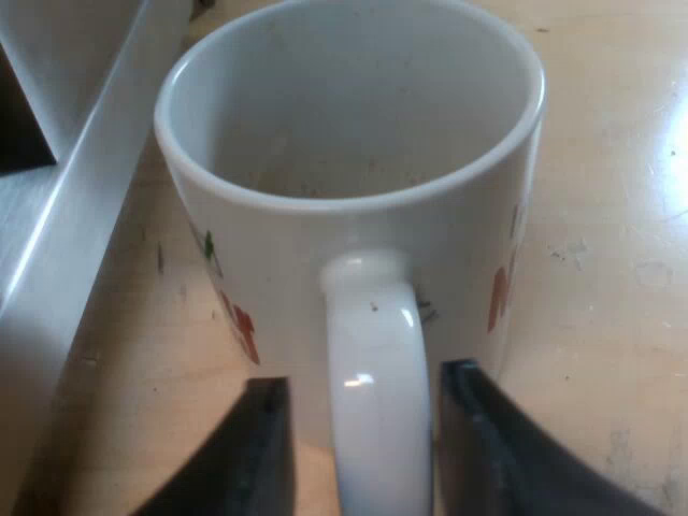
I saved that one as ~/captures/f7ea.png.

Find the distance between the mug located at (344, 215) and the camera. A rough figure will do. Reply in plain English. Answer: The distance from the camera to the mug located at (344, 215) is 12 cm.
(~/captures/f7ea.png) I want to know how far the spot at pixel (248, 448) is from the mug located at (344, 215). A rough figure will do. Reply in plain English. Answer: As the crow flies, the spot at pixel (248, 448) to the mug located at (344, 215) is 5 cm.
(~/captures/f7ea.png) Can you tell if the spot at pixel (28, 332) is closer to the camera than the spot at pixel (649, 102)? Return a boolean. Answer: True
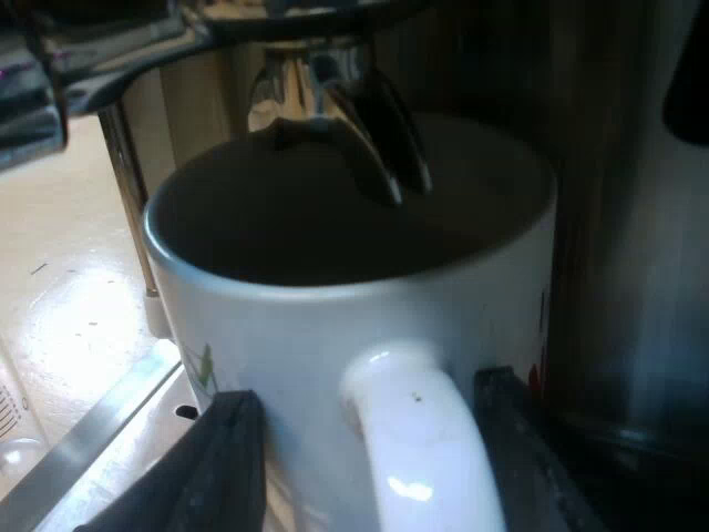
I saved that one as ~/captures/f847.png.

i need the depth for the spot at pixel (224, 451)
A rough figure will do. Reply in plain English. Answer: The estimated depth of the spot at pixel (224, 451) from the camera is 10 cm.
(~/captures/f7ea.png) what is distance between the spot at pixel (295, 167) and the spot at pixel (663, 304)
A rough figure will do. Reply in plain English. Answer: The distance of the spot at pixel (295, 167) from the spot at pixel (663, 304) is about 13 cm.
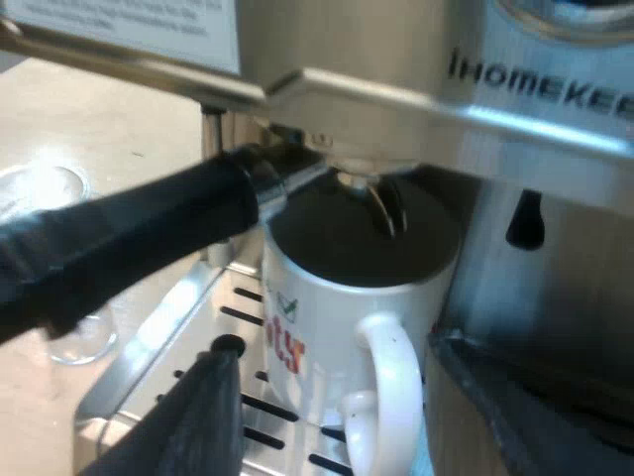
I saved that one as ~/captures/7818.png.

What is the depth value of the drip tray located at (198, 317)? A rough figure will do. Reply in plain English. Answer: In camera coordinates, the drip tray located at (198, 317) has a depth of 33 cm.
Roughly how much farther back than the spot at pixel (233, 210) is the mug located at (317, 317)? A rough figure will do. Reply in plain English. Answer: The additional distance from the camera to the mug located at (317, 317), beyond the spot at pixel (233, 210), is 5 cm.
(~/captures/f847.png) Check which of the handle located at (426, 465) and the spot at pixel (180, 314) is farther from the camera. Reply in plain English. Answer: Looking at the handle located at (426, 465) and the spot at pixel (180, 314), the one further back is the spot at pixel (180, 314).
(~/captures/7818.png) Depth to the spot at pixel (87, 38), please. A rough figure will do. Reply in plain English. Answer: The z-distance from the camera to the spot at pixel (87, 38) is 16 cm.
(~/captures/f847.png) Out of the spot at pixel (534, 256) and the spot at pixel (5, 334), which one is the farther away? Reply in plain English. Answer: Of the spot at pixel (534, 256) and the spot at pixel (5, 334), the more remote from the camera is the spot at pixel (5, 334).
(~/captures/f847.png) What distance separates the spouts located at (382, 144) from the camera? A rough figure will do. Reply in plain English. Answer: The picture puts the spouts located at (382, 144) at a depth of 12 cm.
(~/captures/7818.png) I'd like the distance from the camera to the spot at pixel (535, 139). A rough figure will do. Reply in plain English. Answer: The distance between the lens and the spot at pixel (535, 139) is 14 cm.
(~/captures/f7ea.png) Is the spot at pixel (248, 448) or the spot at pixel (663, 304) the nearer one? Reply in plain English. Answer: Of the spot at pixel (248, 448) and the spot at pixel (663, 304), the camera is closer to the spot at pixel (248, 448).
